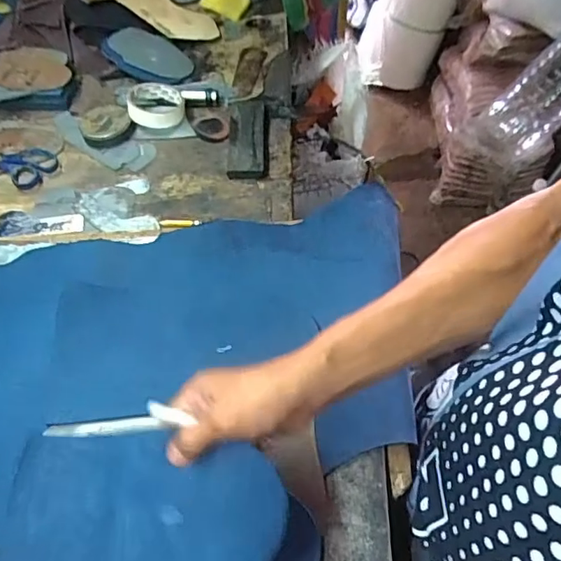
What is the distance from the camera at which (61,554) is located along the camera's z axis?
17.41 inches

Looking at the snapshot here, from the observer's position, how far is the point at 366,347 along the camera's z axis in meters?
0.398

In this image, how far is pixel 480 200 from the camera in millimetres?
1759

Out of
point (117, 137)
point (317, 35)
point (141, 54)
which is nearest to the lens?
point (117, 137)

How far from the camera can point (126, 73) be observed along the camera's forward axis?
36.01 inches

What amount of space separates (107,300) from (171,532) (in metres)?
0.270

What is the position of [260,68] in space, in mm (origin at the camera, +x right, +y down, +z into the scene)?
(-36, -359, 913)

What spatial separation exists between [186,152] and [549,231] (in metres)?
0.525

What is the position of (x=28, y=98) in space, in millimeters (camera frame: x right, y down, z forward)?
(-412, -296, 862)

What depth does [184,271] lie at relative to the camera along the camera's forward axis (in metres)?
0.592

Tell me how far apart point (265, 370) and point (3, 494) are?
29.6 cm

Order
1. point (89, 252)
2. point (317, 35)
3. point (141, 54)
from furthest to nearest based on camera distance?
1. point (317, 35)
2. point (141, 54)
3. point (89, 252)

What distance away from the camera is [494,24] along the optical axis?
176.0 cm

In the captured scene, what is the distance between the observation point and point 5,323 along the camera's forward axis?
57.7 cm

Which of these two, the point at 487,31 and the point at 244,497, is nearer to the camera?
the point at 244,497

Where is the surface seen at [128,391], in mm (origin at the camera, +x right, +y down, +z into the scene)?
(-156, 114, 528)

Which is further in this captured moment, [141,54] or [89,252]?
[141,54]

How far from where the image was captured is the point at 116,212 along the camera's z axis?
0.714 metres

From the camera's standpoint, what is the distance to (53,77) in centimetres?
85.9

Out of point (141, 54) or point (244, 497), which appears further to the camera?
point (141, 54)

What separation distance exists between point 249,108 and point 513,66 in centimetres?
133.0

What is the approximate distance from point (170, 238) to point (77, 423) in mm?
241

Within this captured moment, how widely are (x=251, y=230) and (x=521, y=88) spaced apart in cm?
130.4
